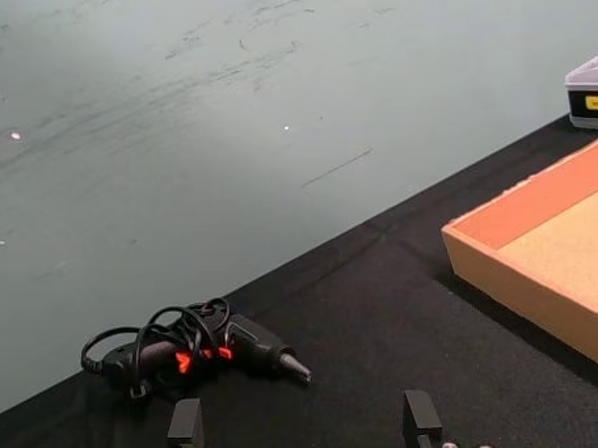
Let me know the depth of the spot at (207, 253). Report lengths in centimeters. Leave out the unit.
73.9
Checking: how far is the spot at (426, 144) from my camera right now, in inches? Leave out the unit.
31.7
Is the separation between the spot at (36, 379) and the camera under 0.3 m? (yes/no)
No
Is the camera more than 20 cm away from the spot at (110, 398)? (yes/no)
Yes
